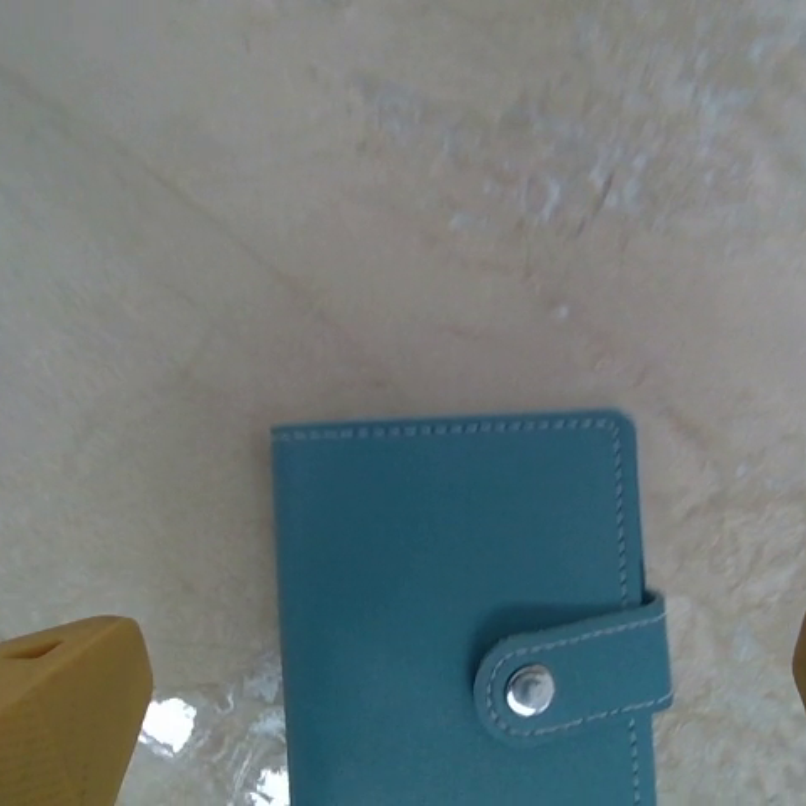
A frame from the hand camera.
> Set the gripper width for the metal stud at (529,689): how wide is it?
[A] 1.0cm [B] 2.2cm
A
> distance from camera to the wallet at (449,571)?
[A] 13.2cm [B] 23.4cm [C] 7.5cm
A
